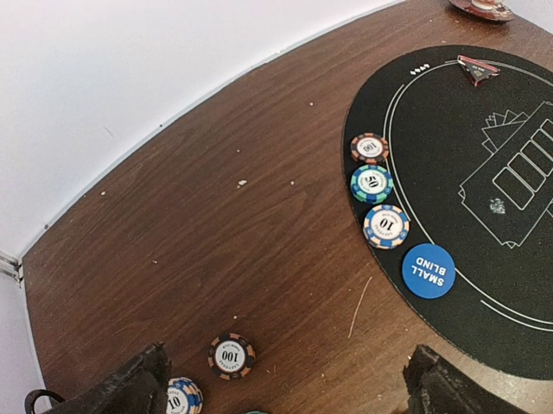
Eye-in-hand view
Robot, how far are your fingertips from the blue disc printed SMALL BLIND at pixel (429, 272) in cm? around 17.8 cm
